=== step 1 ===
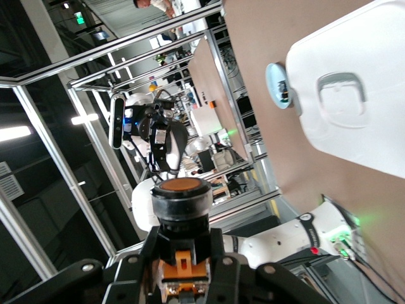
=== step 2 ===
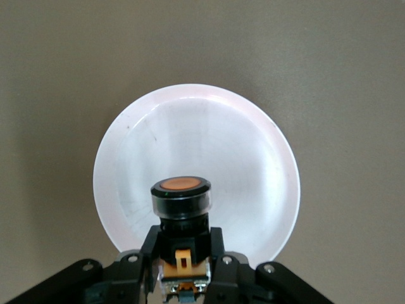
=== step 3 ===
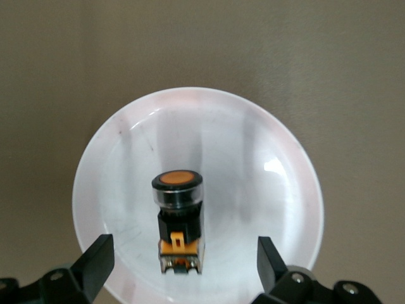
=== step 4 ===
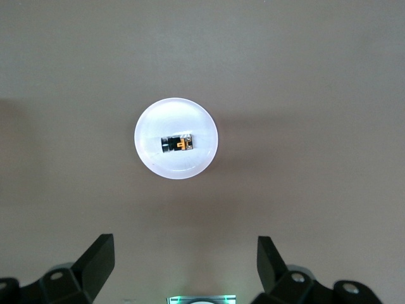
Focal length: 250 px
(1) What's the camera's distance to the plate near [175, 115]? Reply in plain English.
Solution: The camera sees the plate near [175, 115] at a depth of 54.1 cm.
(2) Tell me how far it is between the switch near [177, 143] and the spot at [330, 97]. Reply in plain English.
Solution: A string stretched from the switch near [177, 143] to the spot at [330, 97] would measure 34.6 cm.
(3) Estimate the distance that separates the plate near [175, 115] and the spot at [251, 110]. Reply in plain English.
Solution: distance from the plate near [175, 115] to the spot at [251, 110] is roughly 16.8 cm
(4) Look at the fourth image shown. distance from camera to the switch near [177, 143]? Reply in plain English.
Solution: Relative to the camera, the switch near [177, 143] sits at a depth of 52.6 cm.
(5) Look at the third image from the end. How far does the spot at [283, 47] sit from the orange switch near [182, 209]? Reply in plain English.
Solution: The spot at [283, 47] lies at a distance from the orange switch near [182, 209] of about 16.3 cm.
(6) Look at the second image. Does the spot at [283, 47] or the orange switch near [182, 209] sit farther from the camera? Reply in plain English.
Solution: From the camera's viewpoint, the farther of the spot at [283, 47] and the orange switch near [182, 209] is the spot at [283, 47].
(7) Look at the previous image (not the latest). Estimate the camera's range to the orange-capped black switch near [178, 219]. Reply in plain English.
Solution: Relative to the camera, the orange-capped black switch near [178, 219] sits at a depth of 16.2 cm.
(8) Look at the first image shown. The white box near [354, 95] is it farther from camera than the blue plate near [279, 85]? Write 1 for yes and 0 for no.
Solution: 0
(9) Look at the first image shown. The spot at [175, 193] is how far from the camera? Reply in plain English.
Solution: The estimated depth of the spot at [175, 193] from the camera is 13.6 cm.
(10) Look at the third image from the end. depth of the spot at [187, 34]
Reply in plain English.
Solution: In camera coordinates, the spot at [187, 34] has a depth of 21.8 cm.
